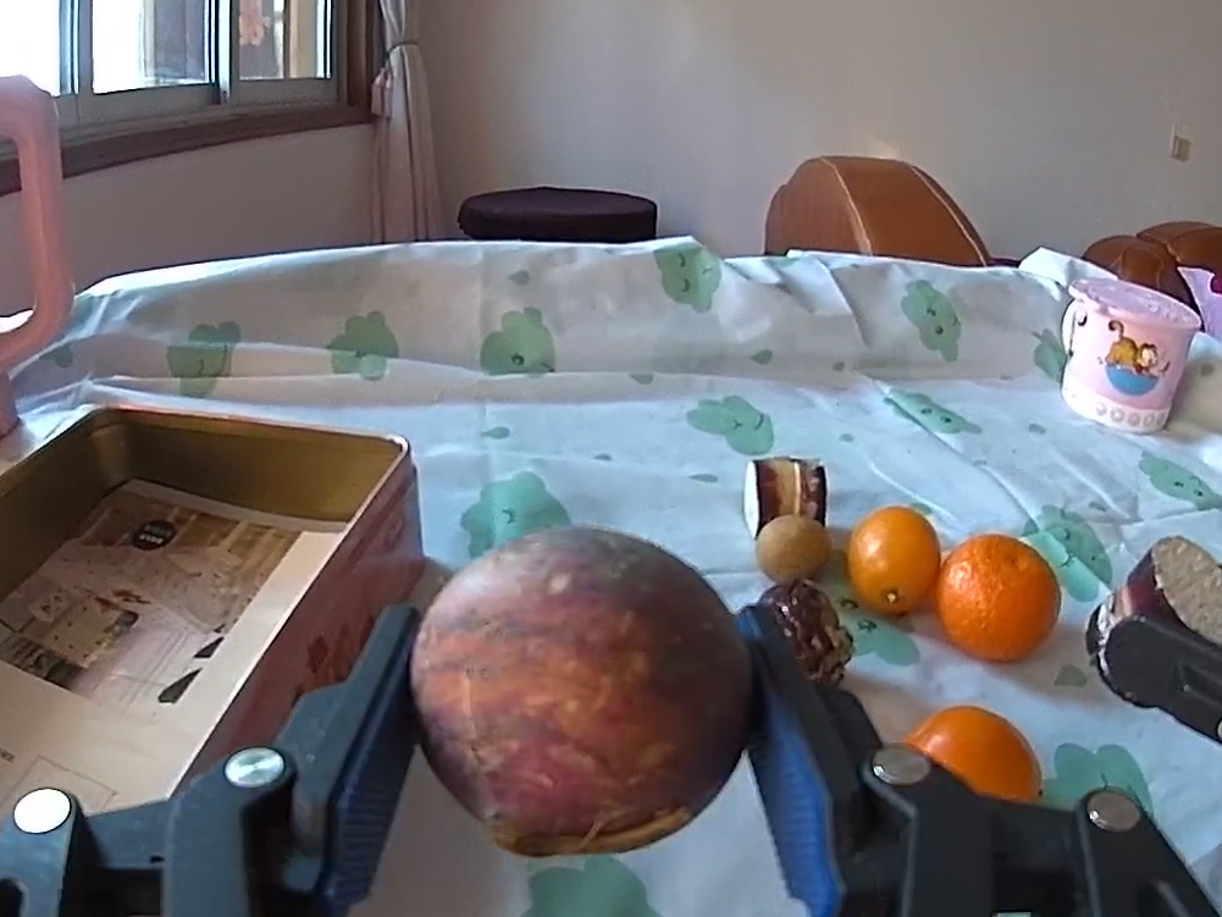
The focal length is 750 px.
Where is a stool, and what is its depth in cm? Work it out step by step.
Location: (501, 214)
Opposite edges: (459, 212), (656, 216)
Size in pixels = sqrt((656 - 459)^2 + (216 - 212)^2) = 197 px
True size ≈ 56.6 cm
Depth = focal length * true size / size in pixels = 750 * 56.6 / 197 = 215.5 cm
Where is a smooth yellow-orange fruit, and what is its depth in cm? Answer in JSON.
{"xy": [996, 589], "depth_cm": 21.0}
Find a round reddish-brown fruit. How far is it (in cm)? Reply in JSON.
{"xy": [575, 670], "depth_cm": 8.4}
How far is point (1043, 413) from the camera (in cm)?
41.4
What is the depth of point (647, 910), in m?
0.14
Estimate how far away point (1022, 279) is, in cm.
51.7
